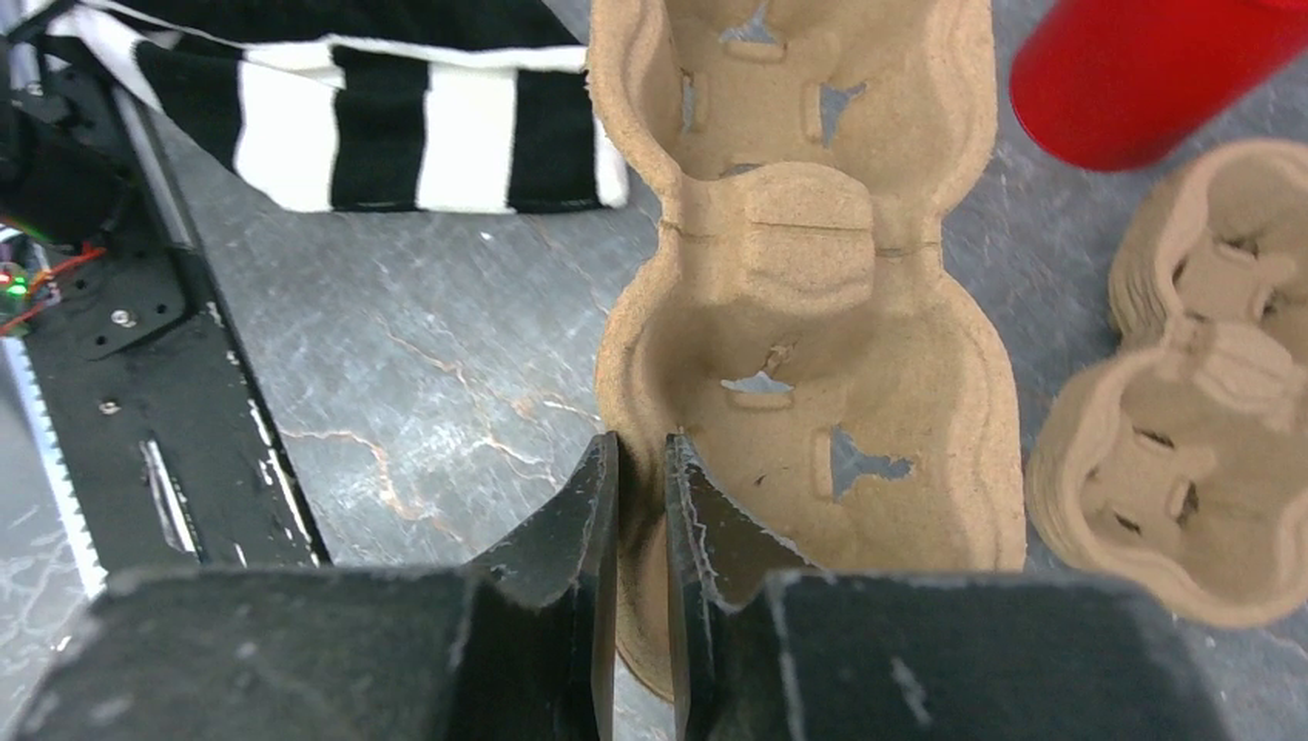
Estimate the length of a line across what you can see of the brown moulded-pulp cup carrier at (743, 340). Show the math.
Actual size ≈ 9.1 cm
Edge pixels: (600, 350), (990, 325)
Size in the image = sqrt((990 - 600)^2 + (350 - 325)^2) = 391 px
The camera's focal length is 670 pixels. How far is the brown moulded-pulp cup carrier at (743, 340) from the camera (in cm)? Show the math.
Depth = focal length * actual size / size in the image = 670 * 9.1 / 391 = 15.6 cm
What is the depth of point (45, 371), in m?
0.400
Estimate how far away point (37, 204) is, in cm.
35.9
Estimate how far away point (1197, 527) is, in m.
0.306
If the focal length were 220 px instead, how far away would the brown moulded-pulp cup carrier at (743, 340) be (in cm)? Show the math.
Depth = focal length * actual size / size in the image = 220 * 9.1 / 391 = 5.1 cm
